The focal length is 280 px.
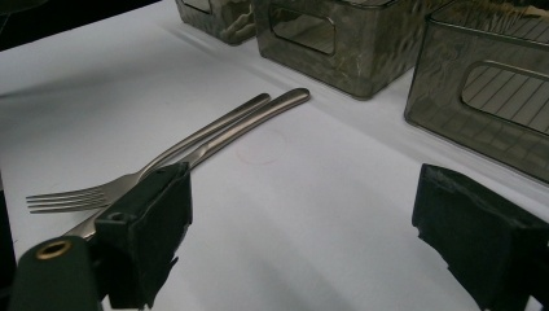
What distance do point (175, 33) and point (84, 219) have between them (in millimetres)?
314

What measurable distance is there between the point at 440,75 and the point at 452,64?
0.40 inches

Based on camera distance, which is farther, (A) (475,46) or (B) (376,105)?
(B) (376,105)

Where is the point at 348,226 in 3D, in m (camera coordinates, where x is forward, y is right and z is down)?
(0.161, 0.043, 0.040)

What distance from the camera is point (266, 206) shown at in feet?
0.584

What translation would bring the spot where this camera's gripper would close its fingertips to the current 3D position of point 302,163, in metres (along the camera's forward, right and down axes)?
(0.087, 0.011, -0.001)

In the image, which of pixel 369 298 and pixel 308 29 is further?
pixel 308 29

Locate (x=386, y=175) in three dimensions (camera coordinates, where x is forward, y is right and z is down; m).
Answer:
(0.183, 0.073, 0.013)

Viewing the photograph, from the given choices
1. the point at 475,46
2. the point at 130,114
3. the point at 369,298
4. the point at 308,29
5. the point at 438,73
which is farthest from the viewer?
the point at 308,29

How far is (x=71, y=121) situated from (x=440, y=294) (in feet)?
1.084

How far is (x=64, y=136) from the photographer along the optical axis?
0.854ft

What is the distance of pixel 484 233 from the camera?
0.069 meters

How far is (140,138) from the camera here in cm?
24.3

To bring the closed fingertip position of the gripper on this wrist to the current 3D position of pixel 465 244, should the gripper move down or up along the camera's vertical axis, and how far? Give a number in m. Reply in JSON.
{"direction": "down", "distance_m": 0.017}

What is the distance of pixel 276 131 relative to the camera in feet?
0.747

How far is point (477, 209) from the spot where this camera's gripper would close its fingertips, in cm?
6.0

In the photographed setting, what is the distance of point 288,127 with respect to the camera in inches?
9.02

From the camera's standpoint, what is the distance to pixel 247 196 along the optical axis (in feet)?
0.607

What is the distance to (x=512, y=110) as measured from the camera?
0.688ft

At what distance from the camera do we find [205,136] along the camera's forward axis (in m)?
0.231

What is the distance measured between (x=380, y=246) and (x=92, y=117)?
28.3 cm

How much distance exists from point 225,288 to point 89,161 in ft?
0.544

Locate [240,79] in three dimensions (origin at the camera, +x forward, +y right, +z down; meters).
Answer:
(0.292, -0.035, -0.079)

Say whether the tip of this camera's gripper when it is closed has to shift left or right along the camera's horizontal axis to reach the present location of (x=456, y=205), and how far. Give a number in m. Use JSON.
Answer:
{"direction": "right", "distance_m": 0.042}

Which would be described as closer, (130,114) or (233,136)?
(233,136)

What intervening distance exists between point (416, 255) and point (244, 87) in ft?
0.686

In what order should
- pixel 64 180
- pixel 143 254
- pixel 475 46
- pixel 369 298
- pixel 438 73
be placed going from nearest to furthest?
pixel 143 254 → pixel 369 298 → pixel 475 46 → pixel 438 73 → pixel 64 180
